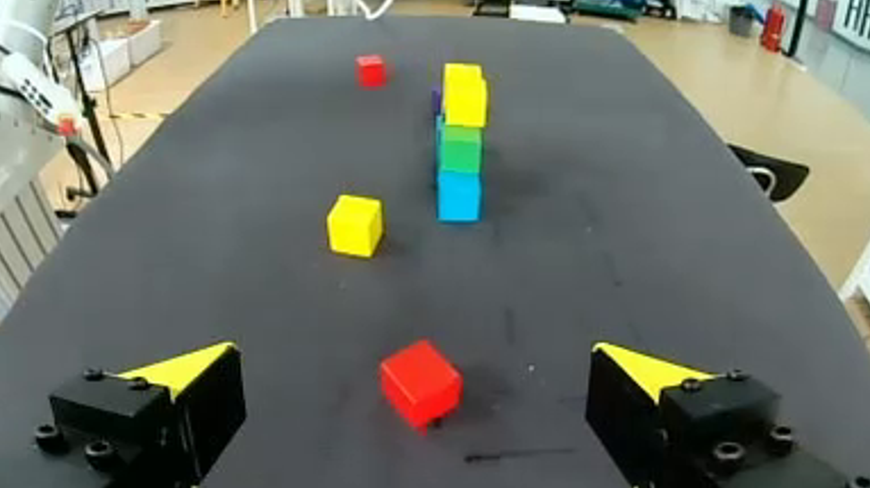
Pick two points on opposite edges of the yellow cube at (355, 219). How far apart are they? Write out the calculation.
Actual size ≈ 4.3 cm
Edge pixels: (355, 196), (355, 255)
Apparent size = 255 − 196 = 59 px
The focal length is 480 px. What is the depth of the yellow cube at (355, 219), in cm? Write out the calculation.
Distance from the camera = focal length × actual size ÷ apparent size = 480 × 4.3 ÷ 59 = 35.0 cm
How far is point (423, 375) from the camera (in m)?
0.230
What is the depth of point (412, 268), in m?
0.337
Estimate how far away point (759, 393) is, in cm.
6.1
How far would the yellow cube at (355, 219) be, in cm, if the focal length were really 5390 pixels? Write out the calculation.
Distance from the camera = focal length × actual size ÷ apparent size = 5390 × 4.3 ÷ 59 = 392.8 cm
